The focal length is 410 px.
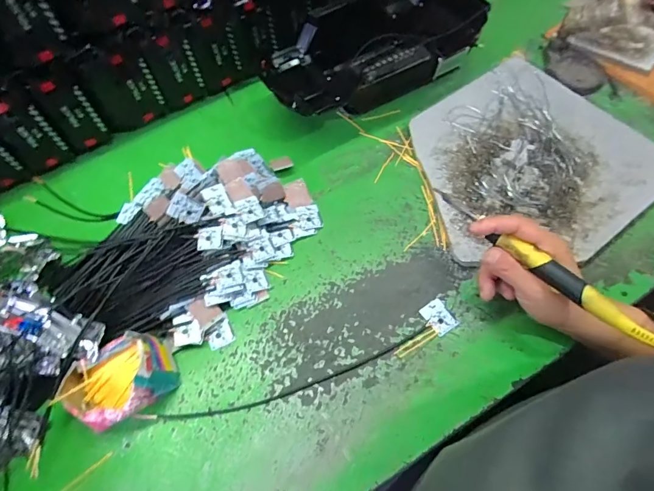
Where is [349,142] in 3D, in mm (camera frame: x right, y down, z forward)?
(29, -132, 530)

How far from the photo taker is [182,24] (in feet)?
1.598

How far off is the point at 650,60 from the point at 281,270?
0.567m

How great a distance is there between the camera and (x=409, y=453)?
0.357 m

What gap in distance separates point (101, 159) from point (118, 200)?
0.073 m

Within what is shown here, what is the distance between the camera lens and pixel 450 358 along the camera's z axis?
0.393 meters

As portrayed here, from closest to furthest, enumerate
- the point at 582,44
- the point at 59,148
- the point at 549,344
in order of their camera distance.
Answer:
the point at 549,344, the point at 59,148, the point at 582,44

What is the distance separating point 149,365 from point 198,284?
89mm

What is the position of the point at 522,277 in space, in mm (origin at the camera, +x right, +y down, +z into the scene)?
(166, 27, 351)

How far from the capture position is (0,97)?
0.437m

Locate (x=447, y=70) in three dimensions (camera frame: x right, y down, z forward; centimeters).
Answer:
(16.6, -24.0, 56.7)

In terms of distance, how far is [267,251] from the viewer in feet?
1.460

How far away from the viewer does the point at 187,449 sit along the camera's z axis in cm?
36.6

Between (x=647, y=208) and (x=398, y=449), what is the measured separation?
0.370 meters

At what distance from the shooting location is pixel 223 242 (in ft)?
1.417

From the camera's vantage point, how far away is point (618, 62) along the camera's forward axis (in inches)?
22.08

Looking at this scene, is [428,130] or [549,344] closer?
[549,344]

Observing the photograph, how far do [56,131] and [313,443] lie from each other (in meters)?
0.457

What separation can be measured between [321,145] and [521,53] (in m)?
0.325

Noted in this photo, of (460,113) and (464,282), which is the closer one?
(464,282)

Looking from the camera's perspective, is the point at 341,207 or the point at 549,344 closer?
the point at 549,344

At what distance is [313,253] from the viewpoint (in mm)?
455

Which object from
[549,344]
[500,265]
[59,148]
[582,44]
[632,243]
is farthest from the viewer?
[582,44]
